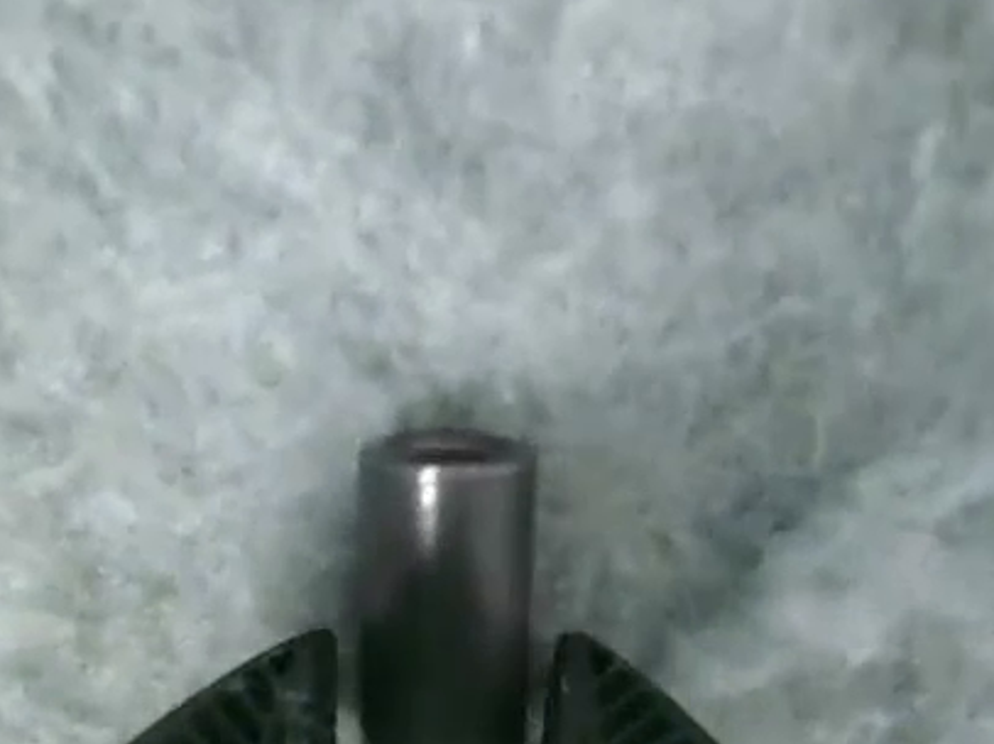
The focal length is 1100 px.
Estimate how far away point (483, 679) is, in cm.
11.0
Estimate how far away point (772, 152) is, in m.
0.115
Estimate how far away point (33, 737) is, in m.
0.125
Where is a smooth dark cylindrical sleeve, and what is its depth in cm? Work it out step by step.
Location: (444, 554)
Edges: (351, 608), (529, 610)
Span in the image = sqrt((529 - 351)**2 + (610 - 608)**2) = 178 px
Actual span ~ 1.8 cm
Distance from the camera = focal length * actual span / span in the image = 1100 * 1.8 / 178 = 11.1 cm
